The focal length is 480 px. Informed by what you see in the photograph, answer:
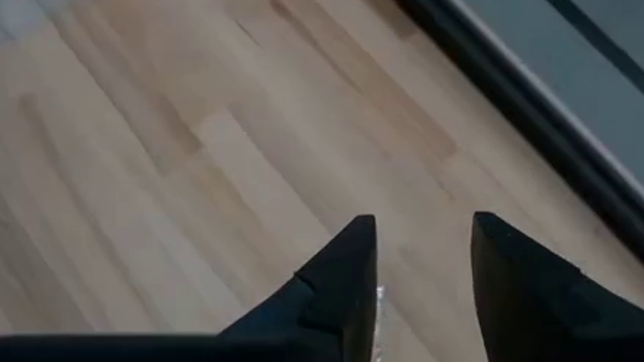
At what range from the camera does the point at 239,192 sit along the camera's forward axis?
260 millimetres

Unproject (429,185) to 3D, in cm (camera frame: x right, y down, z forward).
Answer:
(6.2, 0.2, 27.0)

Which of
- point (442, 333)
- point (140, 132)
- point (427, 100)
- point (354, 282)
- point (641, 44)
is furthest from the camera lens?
point (641, 44)

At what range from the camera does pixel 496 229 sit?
0.303 ft

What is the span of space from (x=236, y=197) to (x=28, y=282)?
4.02 inches

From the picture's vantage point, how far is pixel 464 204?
0.880 feet

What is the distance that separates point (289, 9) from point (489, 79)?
0.13 meters

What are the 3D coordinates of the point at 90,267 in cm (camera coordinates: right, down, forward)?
(-11.1, 4.1, 24.4)

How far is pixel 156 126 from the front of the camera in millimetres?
268

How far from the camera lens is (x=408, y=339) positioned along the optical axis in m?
0.24

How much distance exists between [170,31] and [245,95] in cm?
6.1

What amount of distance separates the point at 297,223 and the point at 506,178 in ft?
0.41

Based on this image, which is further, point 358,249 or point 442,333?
point 442,333

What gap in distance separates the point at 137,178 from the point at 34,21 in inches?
4.50

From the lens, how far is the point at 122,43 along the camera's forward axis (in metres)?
0.28

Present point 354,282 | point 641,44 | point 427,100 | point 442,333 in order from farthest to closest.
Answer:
point 641,44 → point 427,100 → point 442,333 → point 354,282

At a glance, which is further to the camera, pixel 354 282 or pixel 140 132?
pixel 140 132

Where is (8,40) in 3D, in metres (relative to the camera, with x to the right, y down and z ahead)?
(-0.174, -0.079, 0.277)

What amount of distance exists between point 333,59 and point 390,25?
1.84 inches

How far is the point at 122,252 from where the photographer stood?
9.72 inches

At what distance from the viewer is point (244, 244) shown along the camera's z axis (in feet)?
0.83

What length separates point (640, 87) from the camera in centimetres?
132.7

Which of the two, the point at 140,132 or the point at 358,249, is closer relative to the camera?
the point at 358,249
